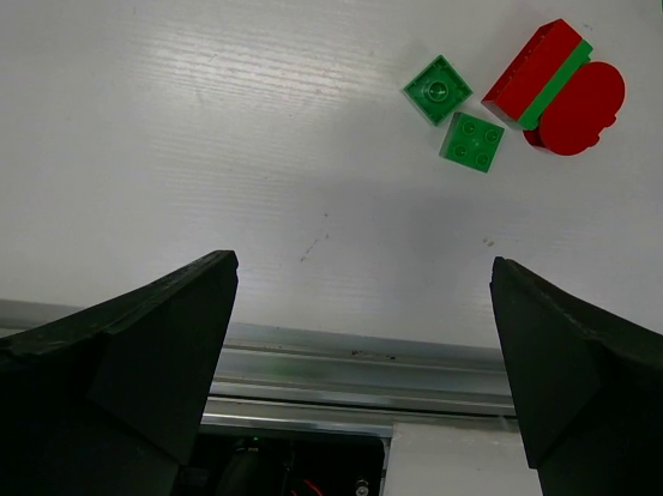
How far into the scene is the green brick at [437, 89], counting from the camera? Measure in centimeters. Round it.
Somewhere near 31 cm.
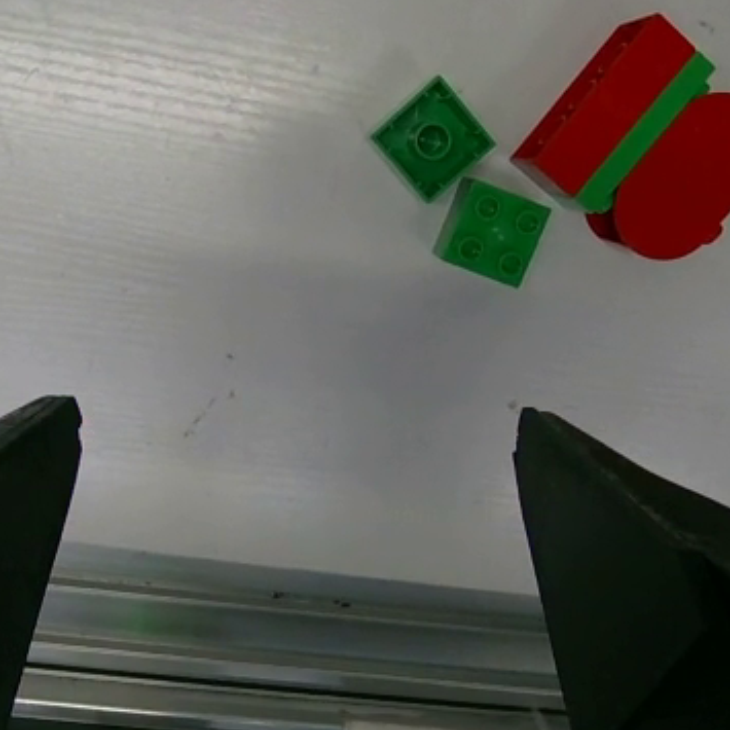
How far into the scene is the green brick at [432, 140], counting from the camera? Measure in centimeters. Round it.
Somewhere near 29 cm.
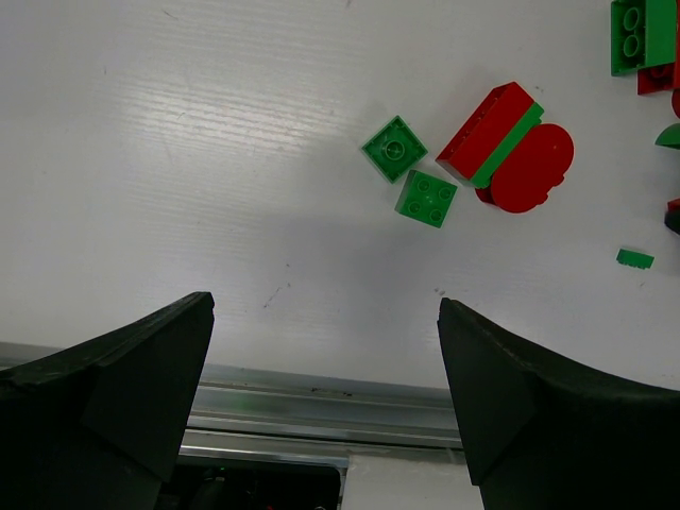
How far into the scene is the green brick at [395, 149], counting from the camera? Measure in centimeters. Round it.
Somewhere near 28 cm.
